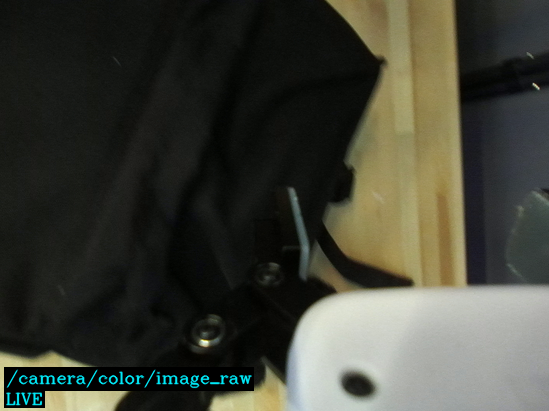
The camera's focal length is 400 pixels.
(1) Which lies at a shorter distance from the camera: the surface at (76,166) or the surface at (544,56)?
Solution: the surface at (76,166)
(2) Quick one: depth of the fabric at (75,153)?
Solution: approximately 11.3 inches
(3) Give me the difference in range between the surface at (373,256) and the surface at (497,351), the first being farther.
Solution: approximately 15.2 inches
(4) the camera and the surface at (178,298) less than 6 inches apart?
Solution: no
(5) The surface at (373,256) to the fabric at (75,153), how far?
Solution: approximately 12.8 inches
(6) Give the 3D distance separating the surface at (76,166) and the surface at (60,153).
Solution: approximately 0.5 inches
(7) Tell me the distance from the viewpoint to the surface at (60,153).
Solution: approximately 11.1 inches
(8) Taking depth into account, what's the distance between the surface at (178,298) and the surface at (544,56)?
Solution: approximately 22.0 inches
